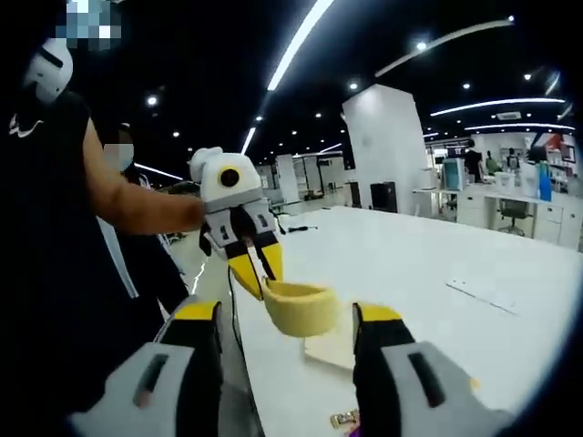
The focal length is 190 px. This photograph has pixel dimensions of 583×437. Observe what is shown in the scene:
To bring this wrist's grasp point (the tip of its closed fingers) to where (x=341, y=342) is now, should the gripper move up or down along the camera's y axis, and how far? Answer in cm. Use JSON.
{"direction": "down", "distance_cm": 21.4}

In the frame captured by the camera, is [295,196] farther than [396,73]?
Yes

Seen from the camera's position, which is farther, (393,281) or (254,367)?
(393,281)

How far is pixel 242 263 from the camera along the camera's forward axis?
0.580 feet

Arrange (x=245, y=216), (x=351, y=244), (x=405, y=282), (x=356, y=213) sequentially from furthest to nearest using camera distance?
1. (x=356, y=213)
2. (x=351, y=244)
3. (x=405, y=282)
4. (x=245, y=216)

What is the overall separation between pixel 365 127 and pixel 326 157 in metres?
2.840

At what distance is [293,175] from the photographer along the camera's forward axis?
573.9cm

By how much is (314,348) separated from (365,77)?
3541mm

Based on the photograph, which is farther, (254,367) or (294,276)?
(294,276)

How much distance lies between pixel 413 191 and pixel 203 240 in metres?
2.920

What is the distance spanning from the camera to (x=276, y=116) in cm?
376.9

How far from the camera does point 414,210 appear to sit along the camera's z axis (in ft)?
8.740

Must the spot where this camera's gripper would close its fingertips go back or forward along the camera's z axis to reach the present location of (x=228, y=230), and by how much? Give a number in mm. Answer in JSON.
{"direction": "forward", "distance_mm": 83}

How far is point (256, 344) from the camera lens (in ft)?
1.272

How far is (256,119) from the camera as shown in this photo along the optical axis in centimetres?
371.6

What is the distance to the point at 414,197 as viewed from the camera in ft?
8.619

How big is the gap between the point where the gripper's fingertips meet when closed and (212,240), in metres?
0.130

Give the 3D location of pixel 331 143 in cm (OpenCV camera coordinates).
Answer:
(135.7, -245.3, 566.0)

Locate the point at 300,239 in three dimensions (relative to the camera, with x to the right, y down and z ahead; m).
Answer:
(0.070, 0.117, 1.149)

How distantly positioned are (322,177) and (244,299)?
535.5 cm

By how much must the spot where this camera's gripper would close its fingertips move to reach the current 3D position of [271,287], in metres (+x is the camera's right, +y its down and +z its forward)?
(-0.025, 0.001, 0.026)

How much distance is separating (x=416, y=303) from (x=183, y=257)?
445.0cm

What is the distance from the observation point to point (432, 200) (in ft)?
9.030

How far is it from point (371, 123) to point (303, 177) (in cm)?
319.8

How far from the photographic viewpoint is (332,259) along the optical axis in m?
0.806

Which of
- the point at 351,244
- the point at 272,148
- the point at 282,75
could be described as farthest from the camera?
the point at 272,148

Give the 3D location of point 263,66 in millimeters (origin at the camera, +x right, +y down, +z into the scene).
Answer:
(-345, -2160, 2022)
